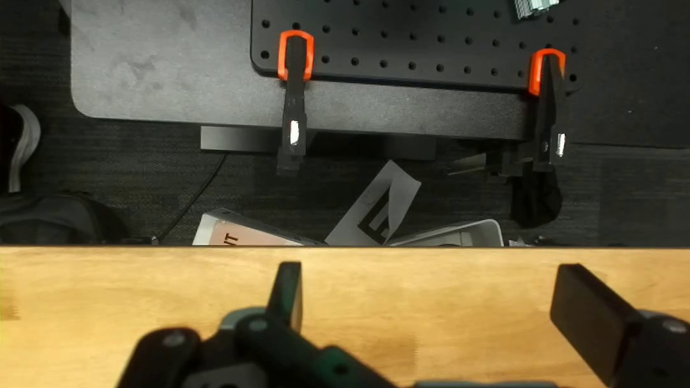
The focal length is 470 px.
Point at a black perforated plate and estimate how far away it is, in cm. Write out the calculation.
Location: (421, 37)
Edges: (251, 40), (582, 40)
Apparent size = 582 - 251 = 331 px
True size ≈ 35.5 cm
Depth = focal length * true size / apparent size = 470 * 35.5 / 331 = 50.4 cm
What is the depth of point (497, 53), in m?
0.50
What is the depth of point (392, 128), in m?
0.50
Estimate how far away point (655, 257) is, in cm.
54.1
